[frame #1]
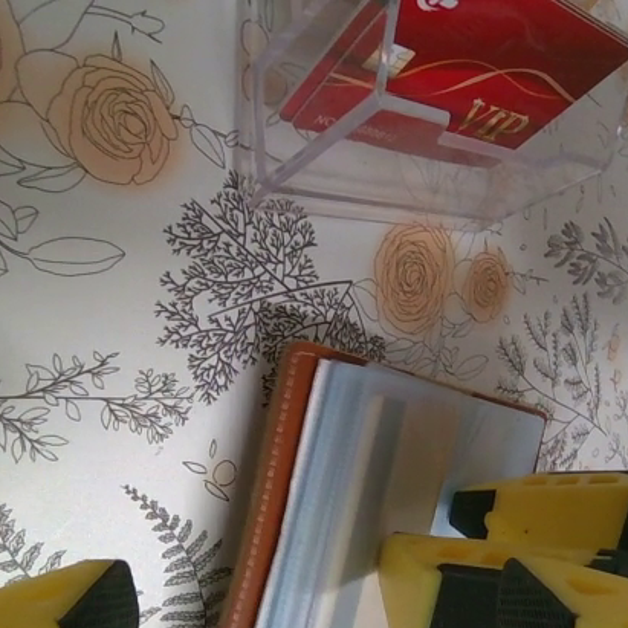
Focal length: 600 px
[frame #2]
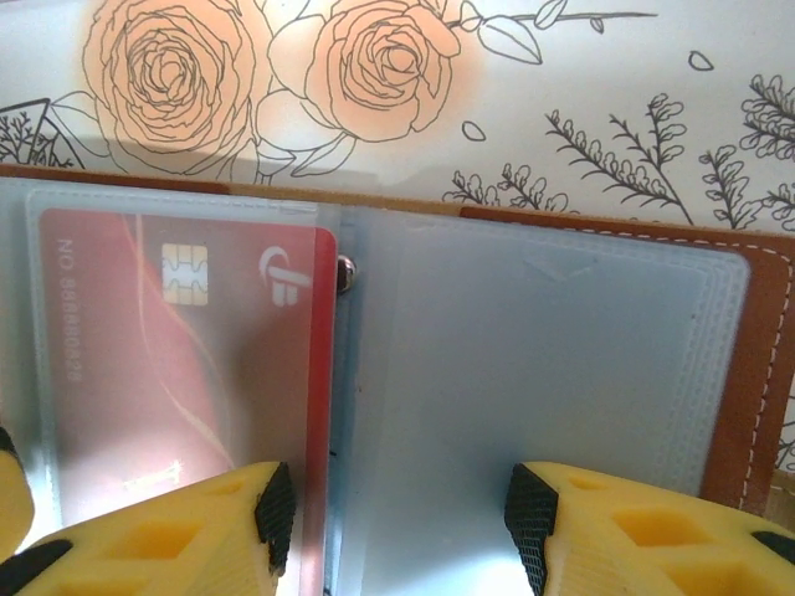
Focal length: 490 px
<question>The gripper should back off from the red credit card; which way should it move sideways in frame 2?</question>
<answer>right</answer>
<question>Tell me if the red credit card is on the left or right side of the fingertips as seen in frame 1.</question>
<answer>right</answer>
